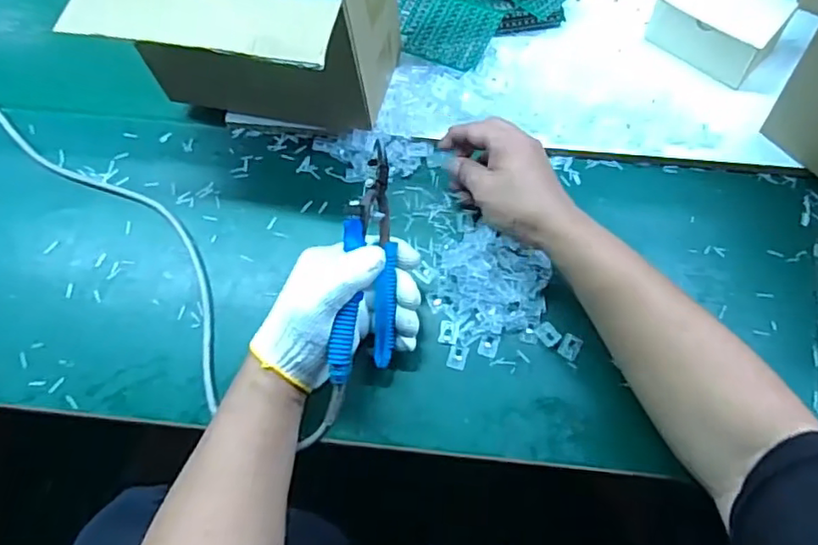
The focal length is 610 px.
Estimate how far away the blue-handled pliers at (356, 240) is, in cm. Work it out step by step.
Edges: (377, 143), (346, 382)
Real size across the line of sight ≈ 19.2 cm
Size in the image = √((377 - 346)² + (382 - 143)²) = 241 px
Depth = focal length × real size / size in the image = 610 × 19.2 / 241 = 48.6 cm
